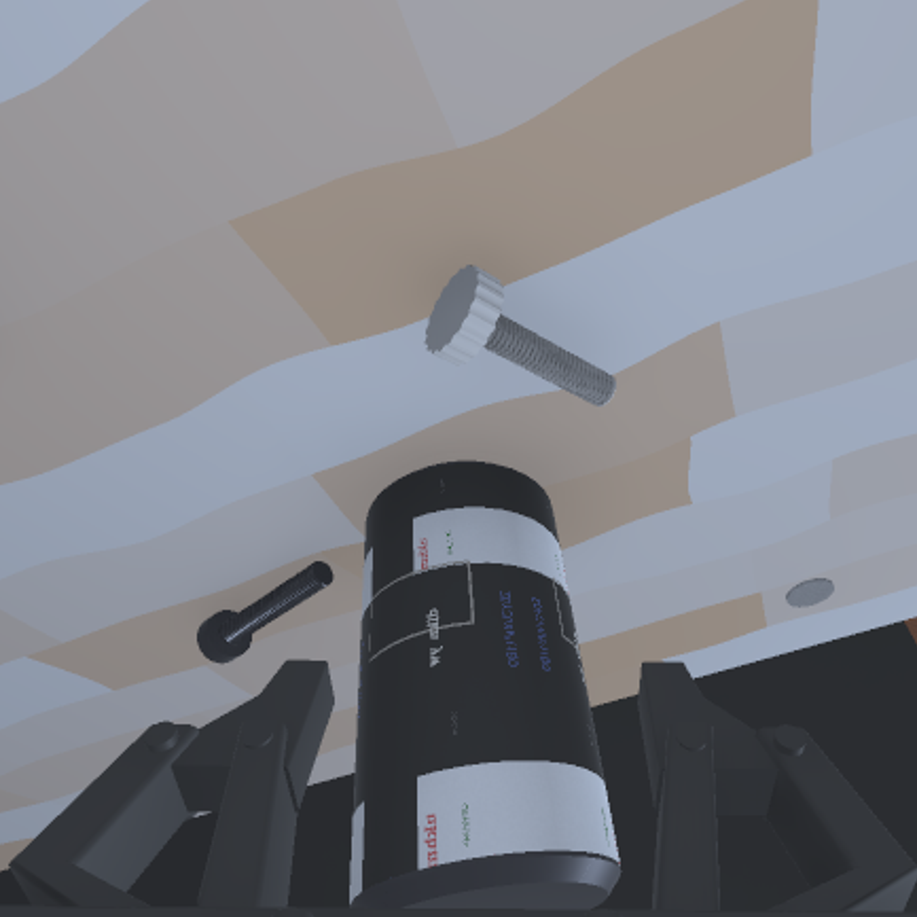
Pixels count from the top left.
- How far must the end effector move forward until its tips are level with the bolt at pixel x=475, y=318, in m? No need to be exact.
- 0.07 metres
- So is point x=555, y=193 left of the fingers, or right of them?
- Right
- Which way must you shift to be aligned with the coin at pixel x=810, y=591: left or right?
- Right
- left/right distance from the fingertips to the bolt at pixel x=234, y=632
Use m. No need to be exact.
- 0.11 metres left
